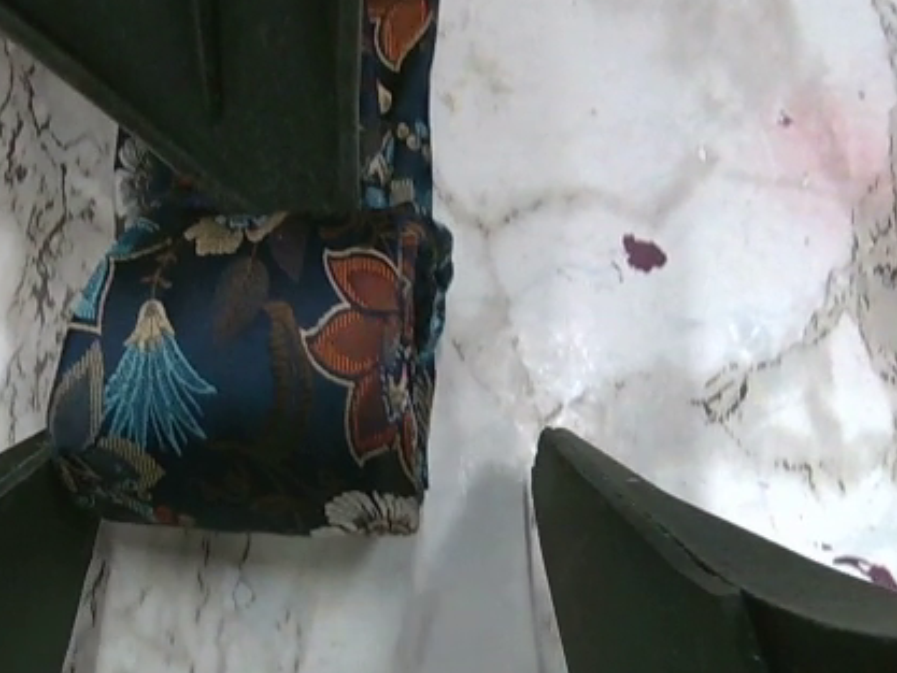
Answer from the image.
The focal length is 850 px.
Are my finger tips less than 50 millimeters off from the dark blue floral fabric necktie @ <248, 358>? Yes
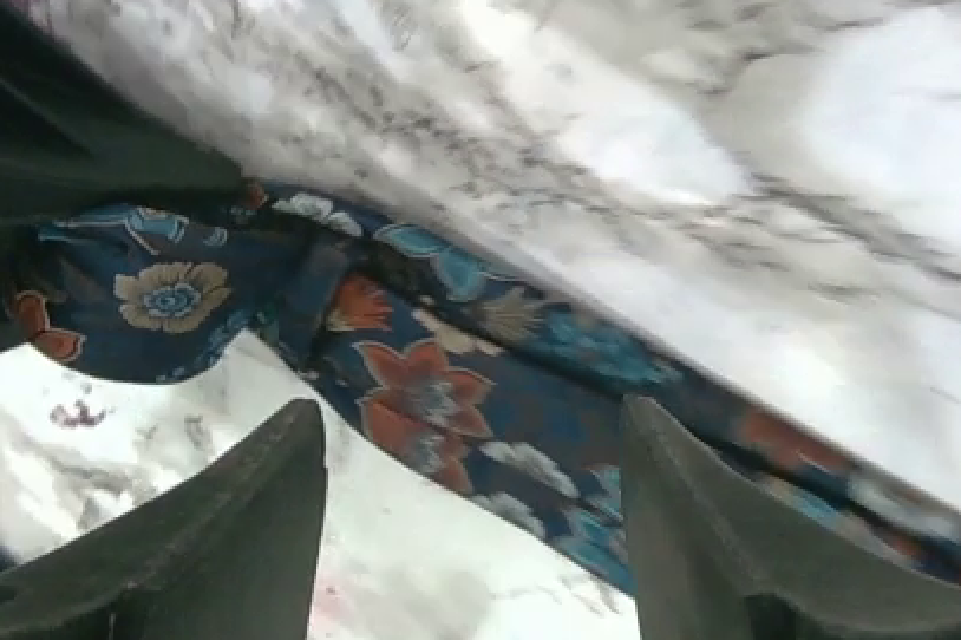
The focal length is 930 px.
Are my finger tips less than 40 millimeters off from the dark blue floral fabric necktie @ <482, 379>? No
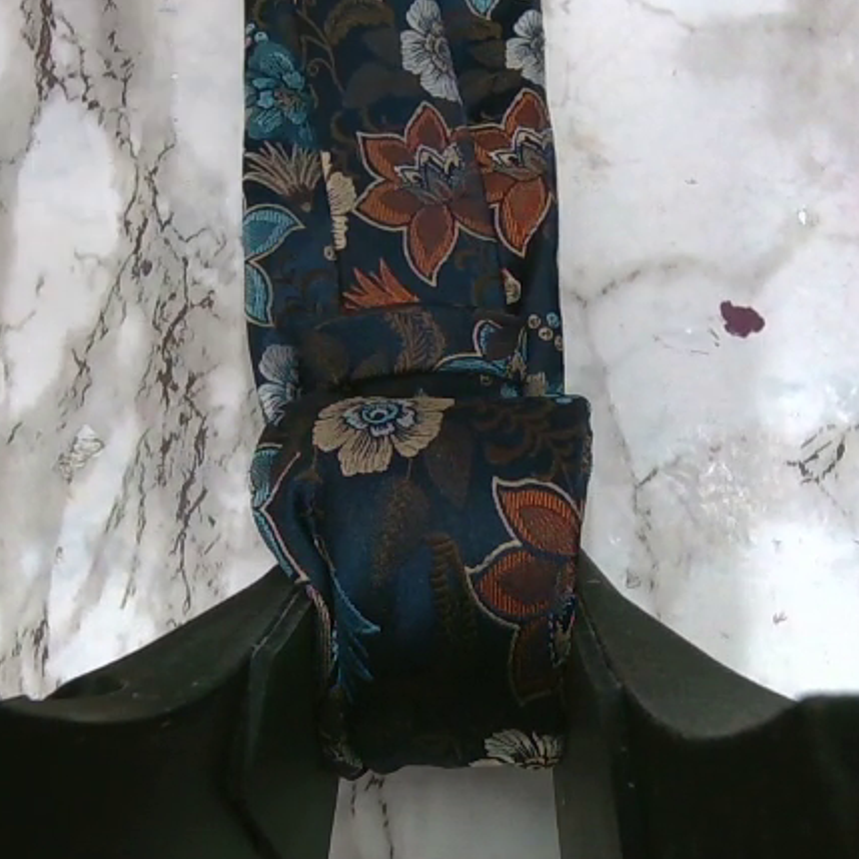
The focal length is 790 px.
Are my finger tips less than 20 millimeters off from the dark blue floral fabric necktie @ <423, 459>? No
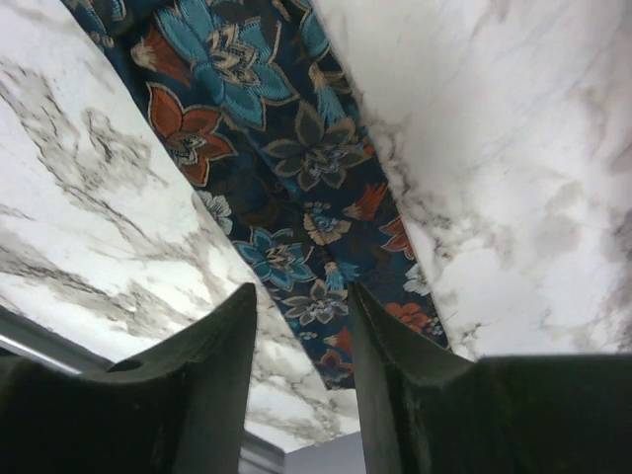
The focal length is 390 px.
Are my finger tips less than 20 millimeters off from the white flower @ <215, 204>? No
